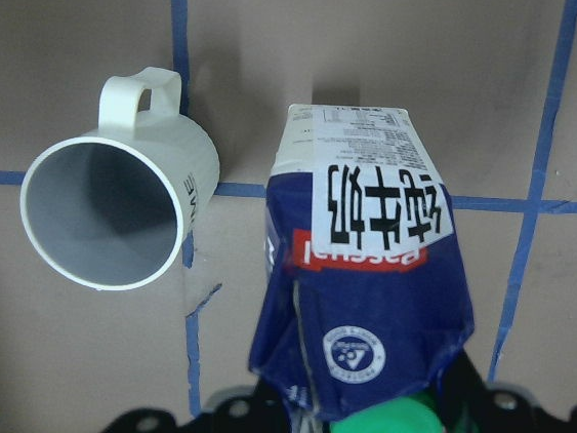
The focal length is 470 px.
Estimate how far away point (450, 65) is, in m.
0.304
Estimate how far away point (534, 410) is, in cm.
10.8
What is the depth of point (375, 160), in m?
0.192
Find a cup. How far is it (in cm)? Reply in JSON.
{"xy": [114, 197], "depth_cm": 30.5}
